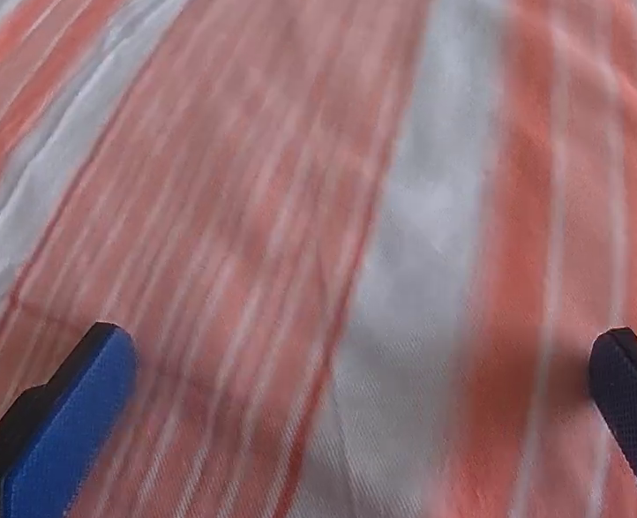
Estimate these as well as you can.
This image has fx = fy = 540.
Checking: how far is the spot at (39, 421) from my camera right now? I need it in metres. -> About 0.081 metres
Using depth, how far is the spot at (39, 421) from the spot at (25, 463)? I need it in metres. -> About 0.011 metres
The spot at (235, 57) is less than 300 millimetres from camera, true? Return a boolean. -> True
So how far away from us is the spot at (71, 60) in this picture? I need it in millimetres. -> About 174 millimetres
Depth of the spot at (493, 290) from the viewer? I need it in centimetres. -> About 12.8 centimetres
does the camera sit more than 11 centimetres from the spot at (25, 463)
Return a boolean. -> False
